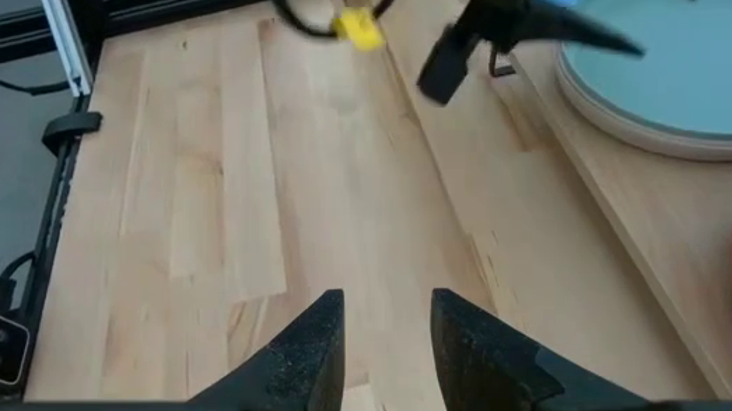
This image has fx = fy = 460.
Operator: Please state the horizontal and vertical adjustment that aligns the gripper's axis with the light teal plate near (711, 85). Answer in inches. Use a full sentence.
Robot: To line the gripper up with the light teal plate near (711, 85) in its own frame, it should move 8.9in right and 1.5in up.
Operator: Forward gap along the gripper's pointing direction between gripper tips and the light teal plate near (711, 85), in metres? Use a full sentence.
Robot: Moving straight along its axis, the tool tip reaches the level of the light teal plate near (711, 85) after 0.216m.
